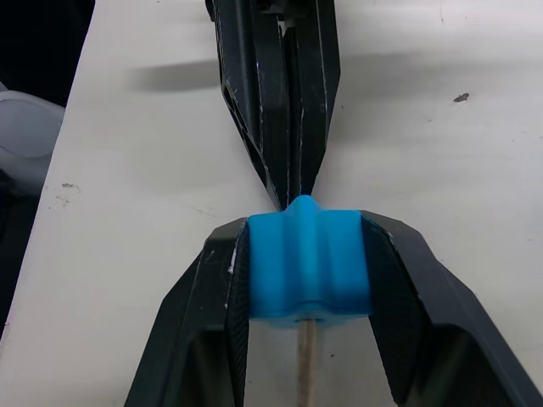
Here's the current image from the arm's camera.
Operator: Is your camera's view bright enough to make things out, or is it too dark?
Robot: The view is bright enough to make things out clearly.
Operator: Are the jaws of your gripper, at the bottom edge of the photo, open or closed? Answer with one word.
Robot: Closed
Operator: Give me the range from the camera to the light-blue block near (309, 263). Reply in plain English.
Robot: The depth is 77 mm.
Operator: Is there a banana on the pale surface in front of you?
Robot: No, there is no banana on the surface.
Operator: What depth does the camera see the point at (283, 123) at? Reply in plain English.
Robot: The camera is 90 mm from the point at (283, 123).
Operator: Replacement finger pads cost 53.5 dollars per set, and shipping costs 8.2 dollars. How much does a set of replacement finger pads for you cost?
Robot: A set of replacement finger pads costs 53.5 dollars.
